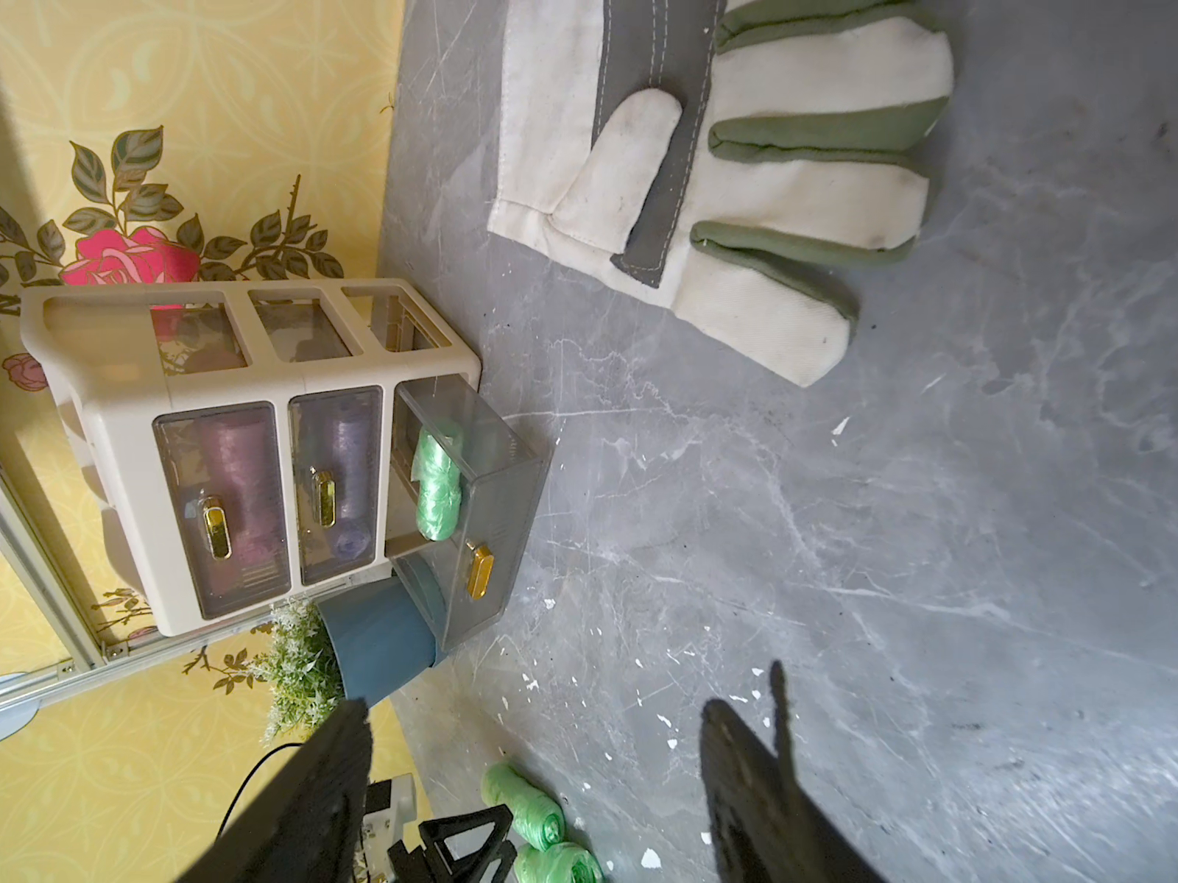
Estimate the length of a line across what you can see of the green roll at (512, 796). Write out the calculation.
Physical span ≈ 10.4 cm
Endpoints: (485, 771), (561, 840)
Span in pixels = √((561 - 485)² + (840 - 771)²) = 103 px
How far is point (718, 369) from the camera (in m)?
0.245
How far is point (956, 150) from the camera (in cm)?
16.2
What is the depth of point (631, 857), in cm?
37.9
